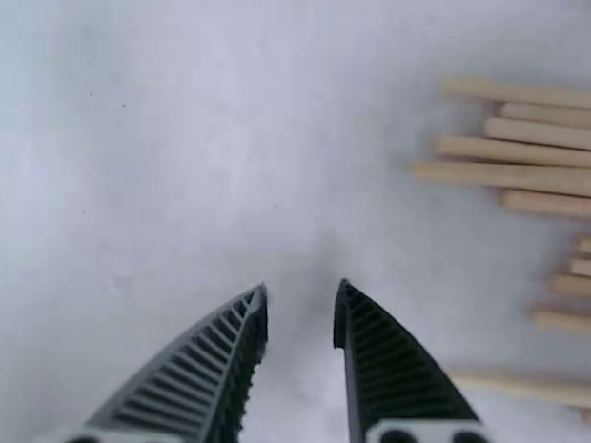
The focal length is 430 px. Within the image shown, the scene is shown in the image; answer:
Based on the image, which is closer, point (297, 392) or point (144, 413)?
point (144, 413)

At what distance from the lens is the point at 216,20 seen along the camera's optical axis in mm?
159

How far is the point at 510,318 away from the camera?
0.14 m

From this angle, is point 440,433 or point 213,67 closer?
point 440,433

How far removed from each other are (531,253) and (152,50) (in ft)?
0.50

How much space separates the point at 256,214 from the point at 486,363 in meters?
0.09

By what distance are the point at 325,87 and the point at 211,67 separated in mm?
44

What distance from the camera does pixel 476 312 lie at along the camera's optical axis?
0.460 feet

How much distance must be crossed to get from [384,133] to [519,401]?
0.10 m

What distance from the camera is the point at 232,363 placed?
106mm

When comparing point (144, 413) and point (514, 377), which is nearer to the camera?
point (144, 413)

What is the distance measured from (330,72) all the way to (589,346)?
120mm

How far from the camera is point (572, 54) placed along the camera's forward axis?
13.4 cm

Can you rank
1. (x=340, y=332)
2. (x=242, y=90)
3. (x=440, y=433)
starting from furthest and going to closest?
(x=242, y=90) → (x=340, y=332) → (x=440, y=433)

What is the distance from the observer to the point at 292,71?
0.504 feet

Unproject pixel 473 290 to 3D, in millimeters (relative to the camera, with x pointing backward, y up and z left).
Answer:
(-141, -22, -58)

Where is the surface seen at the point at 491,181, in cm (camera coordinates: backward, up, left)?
(-13.5, 1.2, -6.1)

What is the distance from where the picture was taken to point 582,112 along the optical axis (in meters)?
0.13

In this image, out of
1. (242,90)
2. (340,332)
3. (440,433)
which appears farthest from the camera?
(242,90)

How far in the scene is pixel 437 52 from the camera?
0.14 meters

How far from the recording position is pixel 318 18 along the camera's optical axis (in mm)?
152

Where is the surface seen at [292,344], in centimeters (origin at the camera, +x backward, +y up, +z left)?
(-15.3, -4.4, 0.1)
